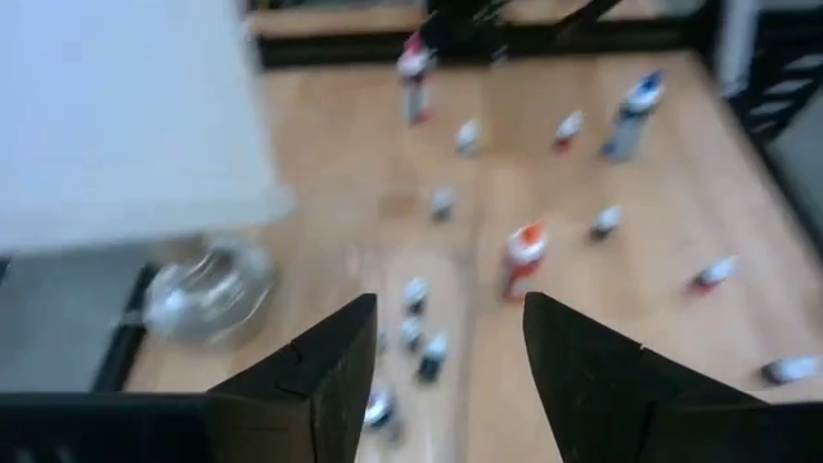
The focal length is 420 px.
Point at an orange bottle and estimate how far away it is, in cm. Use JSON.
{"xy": [527, 243], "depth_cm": 35.7}
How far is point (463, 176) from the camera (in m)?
0.537
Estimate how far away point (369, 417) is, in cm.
29.5
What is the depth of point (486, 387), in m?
0.386
